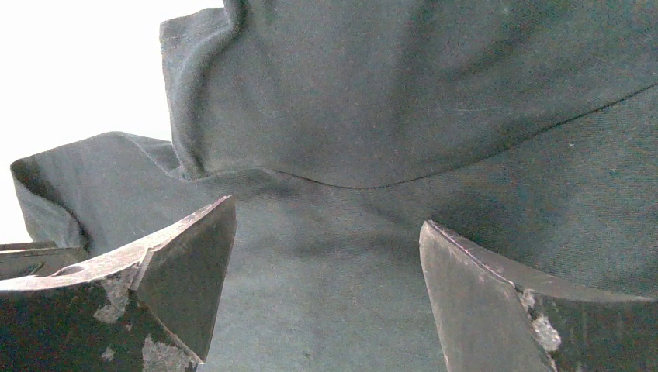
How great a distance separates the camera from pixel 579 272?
4.98 inches

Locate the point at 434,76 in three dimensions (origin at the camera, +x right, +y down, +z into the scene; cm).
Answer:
(4.1, -4.4, 13.2)

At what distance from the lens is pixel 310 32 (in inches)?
5.98

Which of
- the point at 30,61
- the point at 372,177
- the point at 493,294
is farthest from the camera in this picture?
the point at 30,61

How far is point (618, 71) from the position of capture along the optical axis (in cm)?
10.9

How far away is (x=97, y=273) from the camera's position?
7.4 cm

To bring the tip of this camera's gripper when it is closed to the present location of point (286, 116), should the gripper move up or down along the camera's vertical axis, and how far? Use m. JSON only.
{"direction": "up", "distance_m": 0.052}

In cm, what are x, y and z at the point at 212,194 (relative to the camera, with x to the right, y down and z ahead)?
(-7.5, 0.4, 21.3)

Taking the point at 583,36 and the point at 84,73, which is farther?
the point at 84,73

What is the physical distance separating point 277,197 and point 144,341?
0.368ft

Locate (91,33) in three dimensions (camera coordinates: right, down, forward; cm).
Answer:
(-17.4, -11.2, 24.1)

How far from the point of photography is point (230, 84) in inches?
6.89

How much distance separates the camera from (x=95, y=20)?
236mm

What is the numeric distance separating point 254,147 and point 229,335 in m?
0.151

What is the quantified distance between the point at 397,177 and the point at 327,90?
0.051 meters

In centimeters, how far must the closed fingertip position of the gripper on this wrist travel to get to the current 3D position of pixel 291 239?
4.5

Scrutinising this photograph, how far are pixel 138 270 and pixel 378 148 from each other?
4.08 inches

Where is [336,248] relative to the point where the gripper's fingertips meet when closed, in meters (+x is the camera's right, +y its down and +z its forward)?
(0.006, 0.015, 0.027)

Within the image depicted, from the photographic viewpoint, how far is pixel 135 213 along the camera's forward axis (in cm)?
26.4

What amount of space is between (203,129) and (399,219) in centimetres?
11.7

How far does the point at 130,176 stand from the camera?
0.253 m

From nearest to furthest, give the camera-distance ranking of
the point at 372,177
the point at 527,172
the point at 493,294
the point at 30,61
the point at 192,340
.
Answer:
the point at 493,294, the point at 192,340, the point at 527,172, the point at 372,177, the point at 30,61

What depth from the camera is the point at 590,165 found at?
0.389ft

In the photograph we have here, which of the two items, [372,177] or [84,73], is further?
[84,73]

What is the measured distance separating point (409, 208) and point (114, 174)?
0.773 ft

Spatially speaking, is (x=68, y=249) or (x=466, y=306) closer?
(x=466, y=306)

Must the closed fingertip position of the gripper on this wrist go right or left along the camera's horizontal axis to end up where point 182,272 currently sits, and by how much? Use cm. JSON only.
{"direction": "left", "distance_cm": 4.1}
